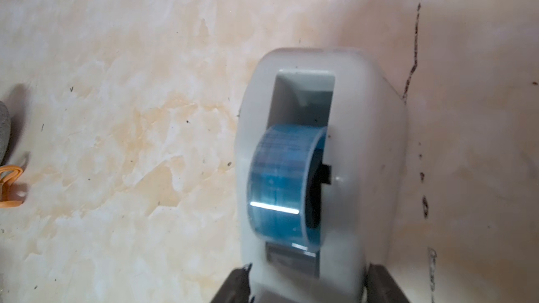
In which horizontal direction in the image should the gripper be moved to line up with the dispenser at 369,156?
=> Right.
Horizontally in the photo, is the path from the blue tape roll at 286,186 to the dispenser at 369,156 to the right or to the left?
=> Right.
